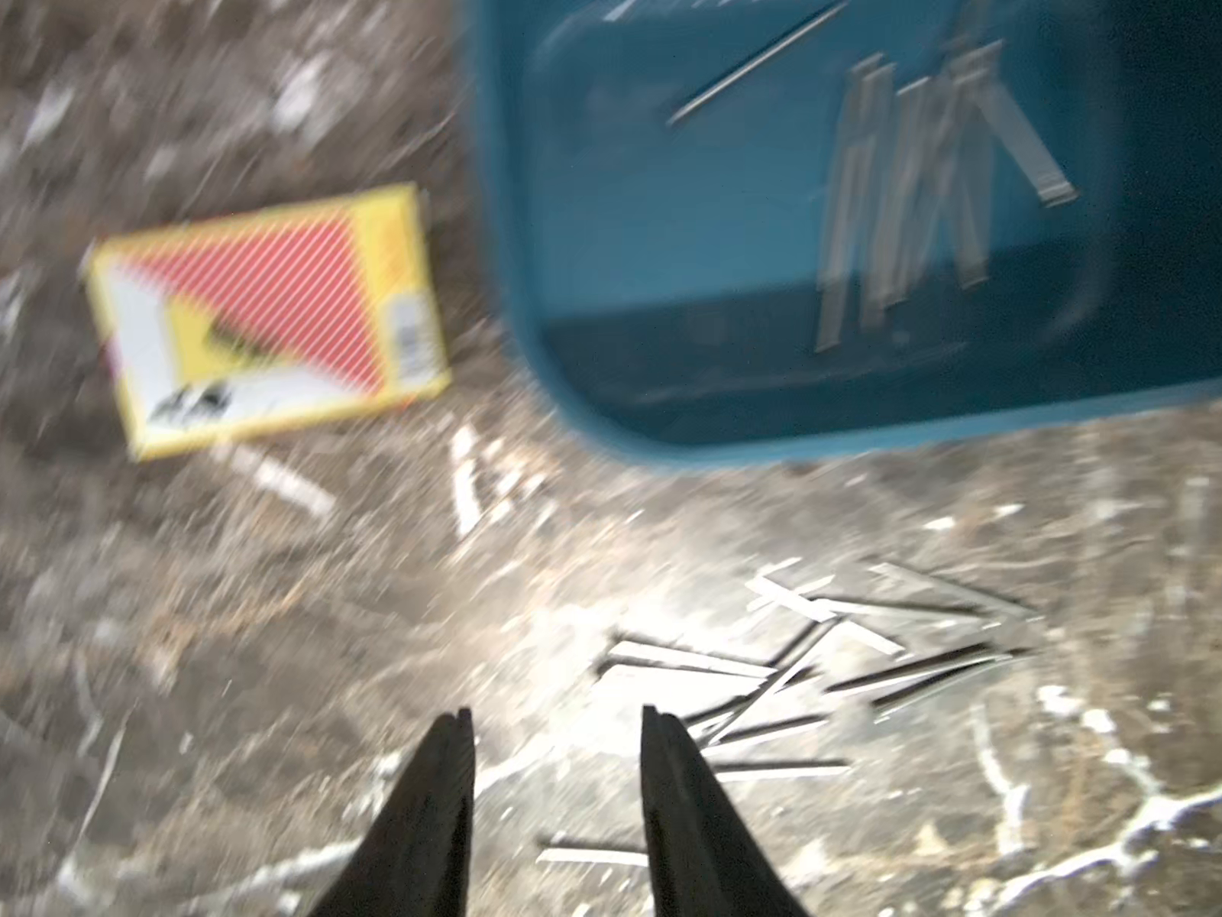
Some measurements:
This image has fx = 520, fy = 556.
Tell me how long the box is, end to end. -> Roughly 11.1 cm
